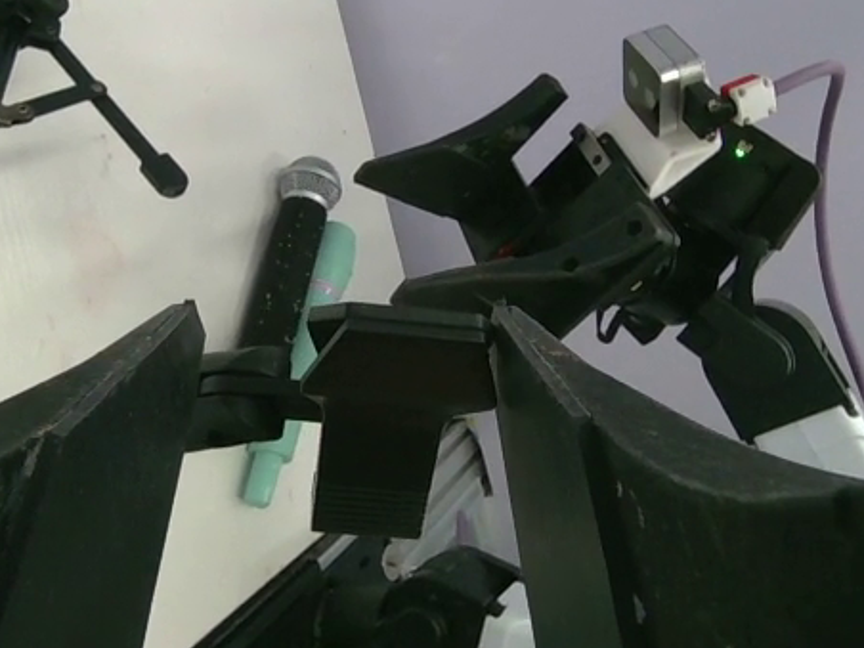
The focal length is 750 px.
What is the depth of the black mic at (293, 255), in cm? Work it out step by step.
Physical size: about 4.0 cm
Edge pixels: (264, 248), (314, 261)
Size in the image = sqrt((314 - 264)^2 + (261 - 248)^2) = 52 px
Distance = focal length * physical size / size in the image = 750 * 4.0 / 52 = 57.7 cm
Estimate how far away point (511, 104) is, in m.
0.417
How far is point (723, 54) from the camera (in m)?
0.645
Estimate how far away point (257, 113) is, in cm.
62.7
